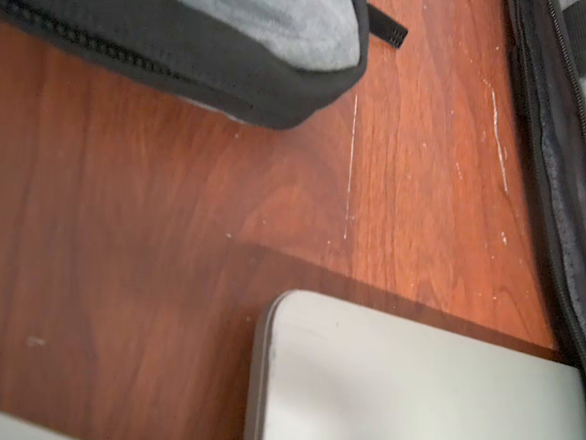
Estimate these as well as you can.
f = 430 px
the spot at pixel x=443, y=258 z distance from camera ... 172 mm
the spot at pixel x=375, y=275 depth estimate ... 148 mm
the spot at pixel x=67, y=403 or the spot at pixel x=392, y=301 in front ... The spot at pixel x=67, y=403
the spot at pixel x=387, y=17 camera depth ... 187 mm
estimated 3D distance, the spot at pixel x=561, y=366 to the spot at pixel x=67, y=403 ... 209 mm
lens-to-spot at pixel x=561, y=366 distance ... 192 mm
lens-to-spot at pixel x=31, y=40 distance ... 106 mm
